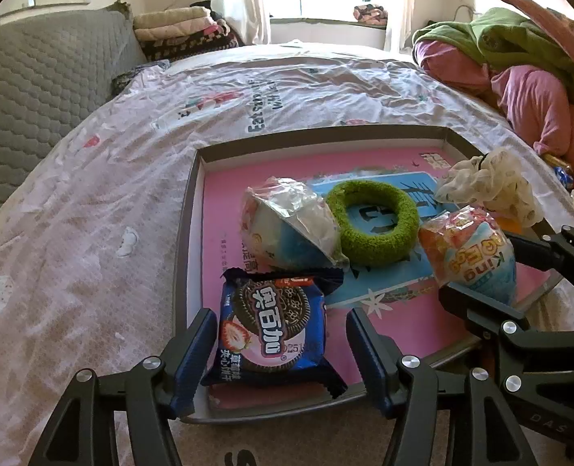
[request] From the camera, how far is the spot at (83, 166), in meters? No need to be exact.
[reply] 0.28 meters.
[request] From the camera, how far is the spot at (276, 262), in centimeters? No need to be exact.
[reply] 14 centimeters.
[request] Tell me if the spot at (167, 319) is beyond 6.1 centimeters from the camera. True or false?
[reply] True.
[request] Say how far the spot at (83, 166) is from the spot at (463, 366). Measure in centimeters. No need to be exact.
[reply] 49 centimeters.
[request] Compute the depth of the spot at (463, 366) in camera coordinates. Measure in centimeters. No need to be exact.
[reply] 11 centimeters.
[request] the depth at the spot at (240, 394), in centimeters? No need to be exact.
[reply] 10 centimeters.
